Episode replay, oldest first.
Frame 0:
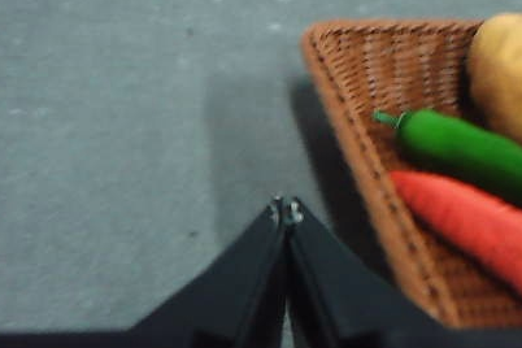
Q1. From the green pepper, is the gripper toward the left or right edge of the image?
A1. left

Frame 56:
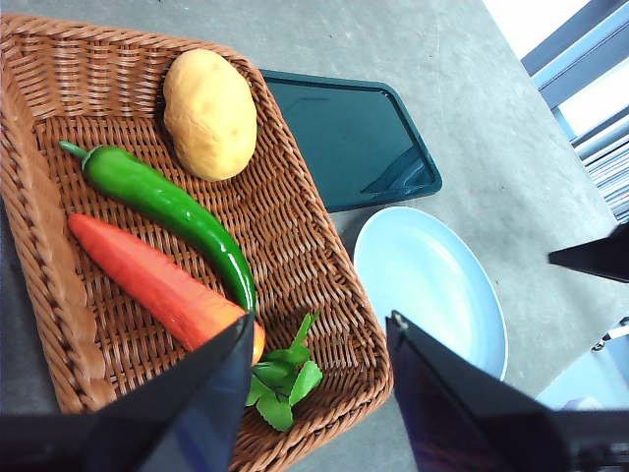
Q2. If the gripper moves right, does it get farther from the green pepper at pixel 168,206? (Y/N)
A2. Y

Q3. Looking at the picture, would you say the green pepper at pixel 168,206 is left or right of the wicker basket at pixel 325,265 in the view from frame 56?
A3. left

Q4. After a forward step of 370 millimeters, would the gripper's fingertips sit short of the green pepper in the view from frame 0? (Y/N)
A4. N

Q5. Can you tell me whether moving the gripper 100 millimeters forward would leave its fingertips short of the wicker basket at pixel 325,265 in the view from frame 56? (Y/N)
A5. Y

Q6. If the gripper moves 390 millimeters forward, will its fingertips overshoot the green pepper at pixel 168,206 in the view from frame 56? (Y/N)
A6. Y

